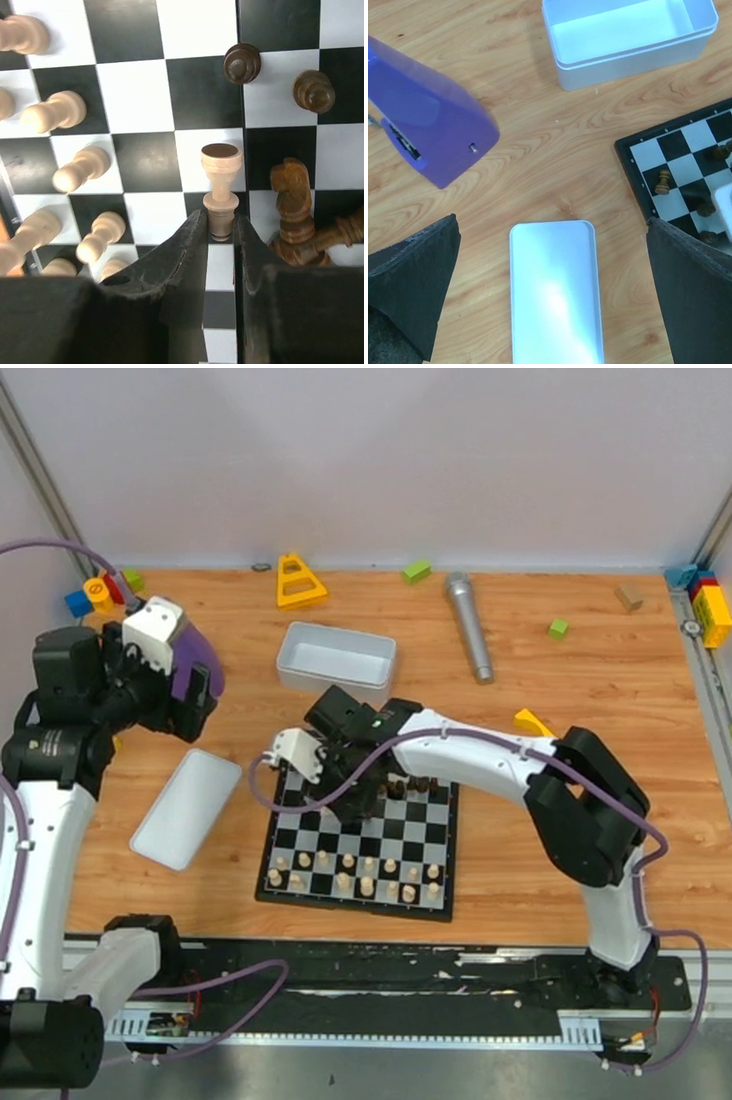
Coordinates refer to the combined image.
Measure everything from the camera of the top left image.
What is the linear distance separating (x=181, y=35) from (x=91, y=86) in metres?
0.05

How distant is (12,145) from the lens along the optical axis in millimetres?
178

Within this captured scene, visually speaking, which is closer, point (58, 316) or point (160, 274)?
point (58, 316)

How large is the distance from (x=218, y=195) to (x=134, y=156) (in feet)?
0.17

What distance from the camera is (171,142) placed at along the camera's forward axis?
15.6cm

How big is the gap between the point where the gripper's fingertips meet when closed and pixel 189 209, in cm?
2.5

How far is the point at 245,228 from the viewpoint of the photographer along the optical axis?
116 mm

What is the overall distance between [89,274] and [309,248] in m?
0.13

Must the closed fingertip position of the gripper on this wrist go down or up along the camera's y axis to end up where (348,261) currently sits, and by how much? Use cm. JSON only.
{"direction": "down", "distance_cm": 2.5}

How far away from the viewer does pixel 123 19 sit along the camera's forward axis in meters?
0.14

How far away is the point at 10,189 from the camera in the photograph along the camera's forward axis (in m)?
0.19

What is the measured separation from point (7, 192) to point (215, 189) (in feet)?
0.40

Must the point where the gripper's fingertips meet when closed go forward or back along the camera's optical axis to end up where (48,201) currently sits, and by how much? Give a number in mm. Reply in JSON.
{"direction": "forward", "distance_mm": 40}

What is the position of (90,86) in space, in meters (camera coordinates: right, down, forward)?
(-0.041, -0.044, 0.155)

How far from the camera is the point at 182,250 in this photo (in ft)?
0.32

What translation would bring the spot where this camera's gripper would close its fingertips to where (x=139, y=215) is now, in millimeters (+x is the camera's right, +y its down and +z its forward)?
(-40, 1, 30)

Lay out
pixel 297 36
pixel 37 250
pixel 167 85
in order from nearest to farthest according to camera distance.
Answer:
1. pixel 297 36
2. pixel 167 85
3. pixel 37 250

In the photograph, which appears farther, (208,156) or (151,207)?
(151,207)

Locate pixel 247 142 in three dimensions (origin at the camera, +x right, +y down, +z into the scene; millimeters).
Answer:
(30, -18, 147)

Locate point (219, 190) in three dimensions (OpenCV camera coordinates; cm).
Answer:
(1.6, 0.4, 13.1)

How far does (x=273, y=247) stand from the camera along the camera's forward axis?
156 mm

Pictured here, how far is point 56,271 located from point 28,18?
13.0cm

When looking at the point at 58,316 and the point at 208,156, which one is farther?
the point at 208,156

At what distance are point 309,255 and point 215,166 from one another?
2.60 inches

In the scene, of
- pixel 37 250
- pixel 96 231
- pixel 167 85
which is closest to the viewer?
pixel 167 85

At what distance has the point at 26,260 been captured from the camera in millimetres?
212

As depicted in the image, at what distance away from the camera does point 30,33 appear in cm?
14.3
